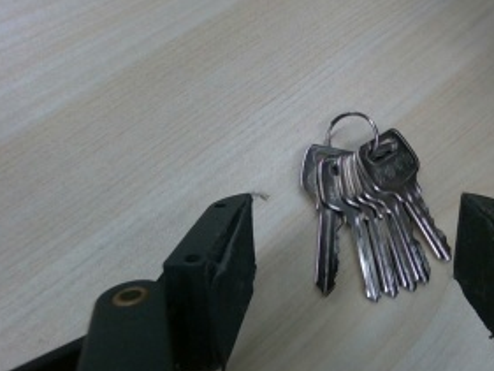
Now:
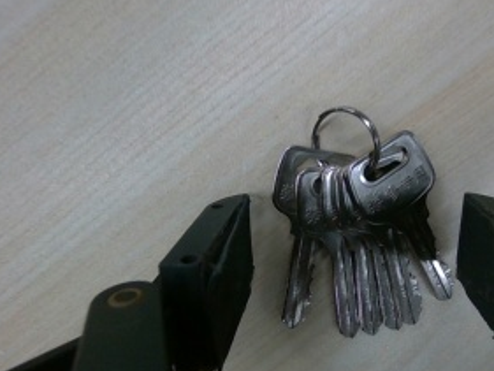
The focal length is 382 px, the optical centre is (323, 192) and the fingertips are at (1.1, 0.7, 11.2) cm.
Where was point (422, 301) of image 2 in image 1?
[428, 263]
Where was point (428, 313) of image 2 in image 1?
[435, 275]
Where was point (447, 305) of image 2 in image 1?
[448, 268]
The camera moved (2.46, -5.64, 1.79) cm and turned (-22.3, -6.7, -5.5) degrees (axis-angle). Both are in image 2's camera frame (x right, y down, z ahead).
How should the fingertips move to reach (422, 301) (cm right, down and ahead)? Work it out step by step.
Same point in image 1: (428, 263)
Lens distortion: small
Corrected for the turn = (428, 263) rotated by (22.3, 6.7, 5.5) degrees = (478, 125)
Shift in y = 125 - 301 = -176 px
Pixels from centre = 125 - 192 = -67 px
Depth = (focal length × move down - pixels from centre × move ahead) / shift = (382 × (-5.64) - (-67) × 1.79) / (-176) = (-2154.48 - (-119.93)) / (-176) = -2034.55 / (-176) = 11.6 cm
Right of the camera = (x - centre x) × depth / focal length = (422 - 323) × 11.6 / 382 = 3.0 cm
Down from the camera = (y - centre y) × depth / focal length = (301 - 192) × 11.6 / 382 = 3.3 cm
From the fingertips = (right, down, depth) - fingertips = (3.0, 3.3, 11.6) - (1.1, 0.7, 11.2) = (1.9, 2.6, 0.4) cm
Between the fingers? no
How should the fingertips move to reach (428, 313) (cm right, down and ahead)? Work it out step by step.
Same point in image 1: (435, 275)
Lens distortion: small
Corrected for the turn = (435, 275) rotated by (22.3, 6.7, 5.5) degrees = (482, 138)
Shift in y = 138 - 313 = -175 px
Pixels from centre = 138 - 192 = -54 px
Depth = (focal length × move down - pixels from centre × move ahead) / shift = (382 × (-5.64) - (-54) × 1.79) / (-175) = (-2154.48 - (-96.66)) / (-175) = -2057.82 / (-175) = 11.8 cm
Right of the camera = (x - centre x) × depth / focal length = (428 - 323) × 11.8 / 382 = 3.2 cm
Down from the camera = (y - centre y) × depth / focal length = (313 - 192) × 11.8 / 382 = 3.7 cm
From the fingertips = (right, down, depth) - fingertips = (3.2, 3.7, 11.8) - (1.1, 0.7, 11.2) = (2.1, 3.0, 0.6) cm
Between the fingers? no
